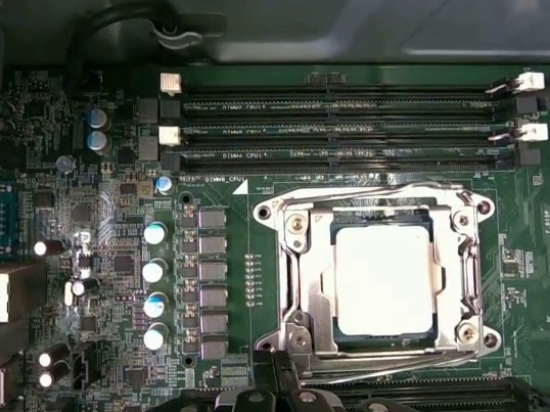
For the small flat silver-tan cpu located at x=383, y=277, the width is 40 millimeters.
The actual distance between the small flat silver-tan cpu located at x=383, y=277 and the green circuit board located at x=102, y=247 is close to 114 millimeters.
